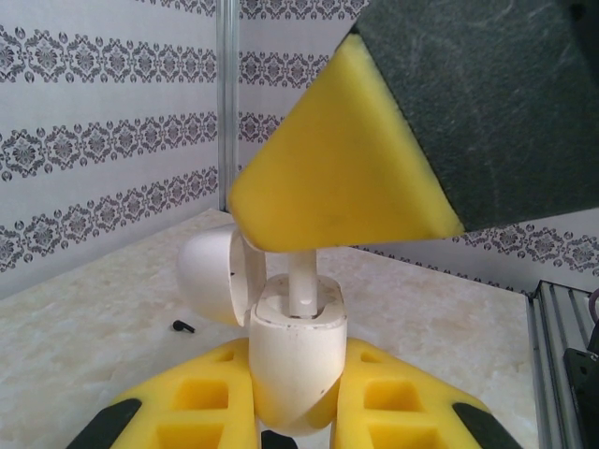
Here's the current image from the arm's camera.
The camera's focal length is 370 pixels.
Could you tell me how far apart the white earbud at (302, 285) and pixel (523, 341) really are?
Answer: 58.3 centimetres.
Where along the depth axis is the open charging case at (292, 351), counting from the camera?
Answer: 6.8 centimetres.
How far is the white earbud at (302, 285) from me, looking through this camera?
Answer: 7.4 centimetres.
Checking: how far is the open charging case at (292, 351) from pixel (21, 290)?
Answer: 67.4 centimetres.
depth from camera for pixel (282, 266)
Answer: 69.2 centimetres.
